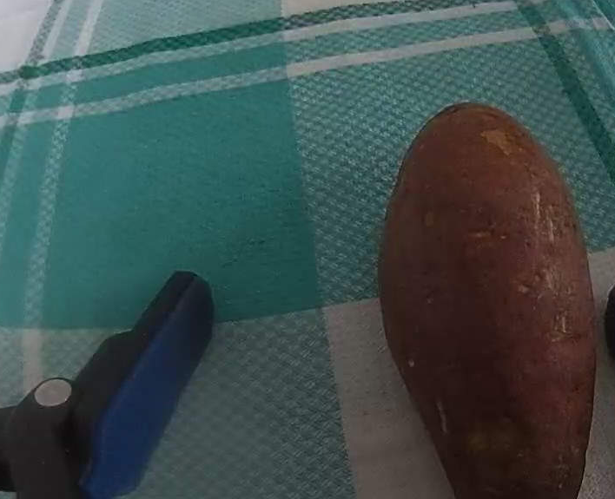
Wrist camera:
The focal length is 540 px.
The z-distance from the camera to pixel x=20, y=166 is 0.153 m.
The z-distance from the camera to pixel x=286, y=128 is 0.144 m.
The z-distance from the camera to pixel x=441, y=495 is 0.099 m.
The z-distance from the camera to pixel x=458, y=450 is 0.086 m.
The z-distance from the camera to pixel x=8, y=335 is 0.128 m.
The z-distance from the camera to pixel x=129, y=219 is 0.139 m.
